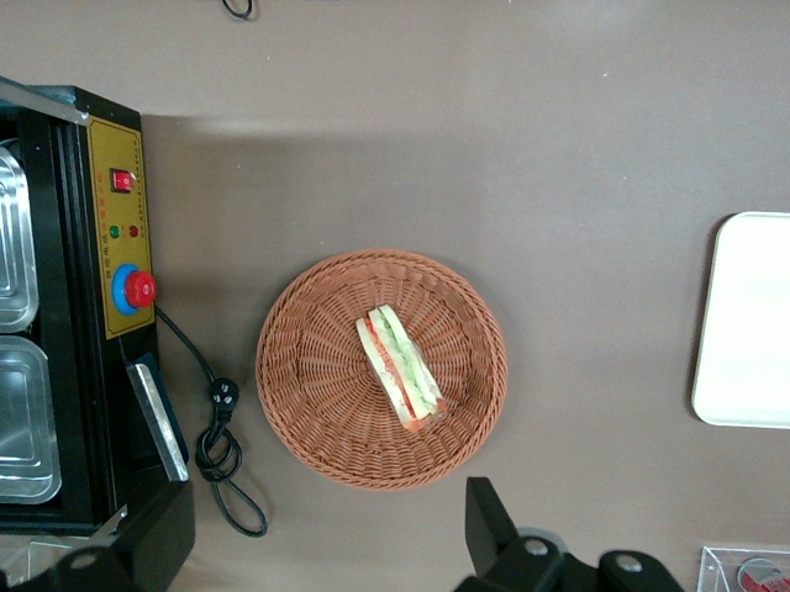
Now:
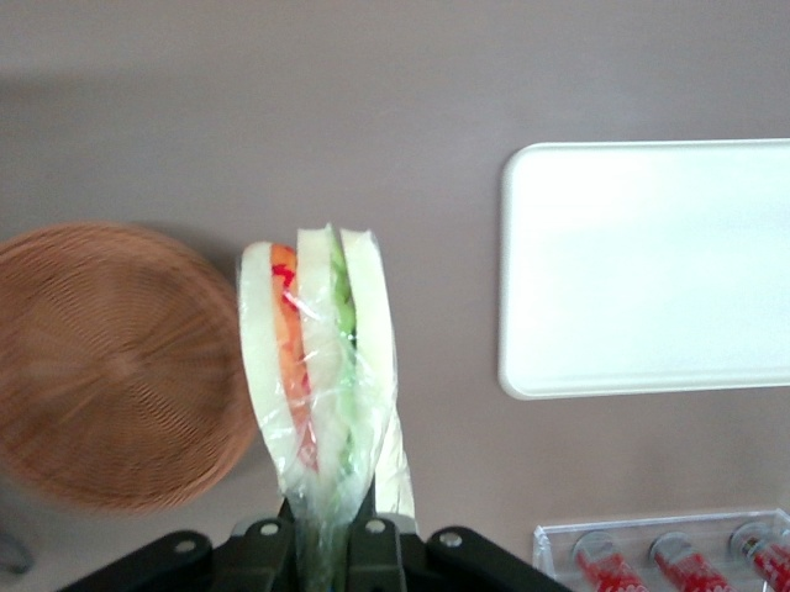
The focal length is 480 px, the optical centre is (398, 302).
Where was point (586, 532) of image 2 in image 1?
[750, 557]
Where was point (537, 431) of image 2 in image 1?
[715, 457]
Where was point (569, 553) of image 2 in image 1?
[735, 574]
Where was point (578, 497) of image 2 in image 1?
[746, 524]
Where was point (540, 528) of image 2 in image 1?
[706, 548]
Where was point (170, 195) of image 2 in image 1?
[436, 229]
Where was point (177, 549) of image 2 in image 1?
on the gripper
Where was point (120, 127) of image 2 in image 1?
[406, 173]
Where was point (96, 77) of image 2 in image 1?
[395, 133]
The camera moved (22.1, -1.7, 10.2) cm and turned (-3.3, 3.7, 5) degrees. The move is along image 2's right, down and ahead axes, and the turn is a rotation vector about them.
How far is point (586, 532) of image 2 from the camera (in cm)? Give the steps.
In image 1: (750, 557)
Lens distortion: small
Corrected for the turn = (750, 557) rotated by (3.3, -3.7, -5) degrees = (714, 485)
Parallax in x = 714 - 586 = 128 px
Pixels from centre = 714 - 398 = 316 px
Depth = (focal length · move right - pixels from centre · move ahead) / parallax = (480 · 22.1 - 316 · 10.2) / 128 = (10608 - 3223.2) / 128 = 7384.8 / 128 = 57.7 cm
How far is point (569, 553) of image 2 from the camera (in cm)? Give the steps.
In image 1: (735, 574)
Lens distortion: small
Corrected for the turn = (735, 574) rotated by (3.3, -3.7, -5) degrees = (702, 502)
Parallax in x = 702 - 569 = 133 px
Pixels from centre = 702 - 398 = 304 px
Depth = (focal length · move right - pixels from centre · move ahead) / parallax = (480 · 22.1 - 304 · 10.2) / 133 = (10608 - 3100.8) / 133 = 7507.2 / 133 = 56.4 cm
